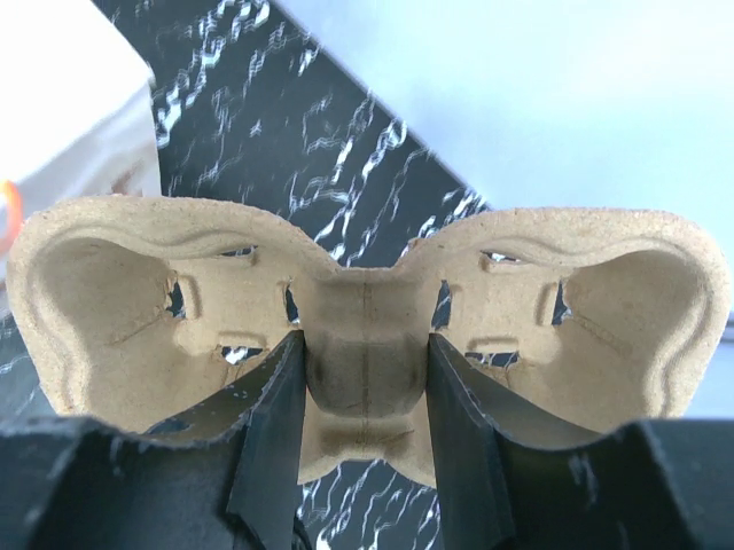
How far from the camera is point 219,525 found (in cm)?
6.2

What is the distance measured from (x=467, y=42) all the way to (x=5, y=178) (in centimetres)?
37.5

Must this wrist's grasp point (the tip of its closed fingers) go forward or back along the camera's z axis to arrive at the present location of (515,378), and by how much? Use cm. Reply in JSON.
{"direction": "forward", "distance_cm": 2.1}

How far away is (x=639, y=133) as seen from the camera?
15.44 inches

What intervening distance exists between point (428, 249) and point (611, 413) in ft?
0.295

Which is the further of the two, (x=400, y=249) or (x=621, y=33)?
(x=400, y=249)

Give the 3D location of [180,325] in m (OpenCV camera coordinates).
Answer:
(-0.073, 0.018, 0.170)

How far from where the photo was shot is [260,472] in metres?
0.076

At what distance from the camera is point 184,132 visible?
0.449 metres

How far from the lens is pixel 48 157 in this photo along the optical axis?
175mm

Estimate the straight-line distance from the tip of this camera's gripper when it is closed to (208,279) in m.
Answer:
0.061

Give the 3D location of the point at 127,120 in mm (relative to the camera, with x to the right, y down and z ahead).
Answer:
(-115, -75, 211)

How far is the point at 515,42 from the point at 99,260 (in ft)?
1.229

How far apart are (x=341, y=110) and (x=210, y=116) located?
14.9 cm

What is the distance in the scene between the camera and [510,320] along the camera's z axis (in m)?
0.162

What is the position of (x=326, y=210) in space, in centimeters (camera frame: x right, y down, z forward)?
(-5.2, -7.9, 51.4)

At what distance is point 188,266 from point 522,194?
1.580 ft

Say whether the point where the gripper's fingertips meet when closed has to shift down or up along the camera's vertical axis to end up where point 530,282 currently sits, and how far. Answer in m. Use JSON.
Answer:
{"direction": "up", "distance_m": 0.018}

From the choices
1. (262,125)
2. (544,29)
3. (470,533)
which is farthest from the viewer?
(262,125)

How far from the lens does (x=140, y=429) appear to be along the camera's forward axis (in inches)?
6.20

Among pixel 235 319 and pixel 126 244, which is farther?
pixel 235 319

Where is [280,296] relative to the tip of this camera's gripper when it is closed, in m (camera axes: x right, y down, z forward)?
(-0.031, -0.013, 0.013)

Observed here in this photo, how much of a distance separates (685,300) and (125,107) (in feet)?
0.738

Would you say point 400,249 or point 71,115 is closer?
point 71,115

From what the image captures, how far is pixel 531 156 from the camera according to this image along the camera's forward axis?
1.610 feet

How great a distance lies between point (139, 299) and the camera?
156mm

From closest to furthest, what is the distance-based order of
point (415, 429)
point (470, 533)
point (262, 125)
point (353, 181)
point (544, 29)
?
point (470, 533) → point (415, 429) → point (544, 29) → point (262, 125) → point (353, 181)
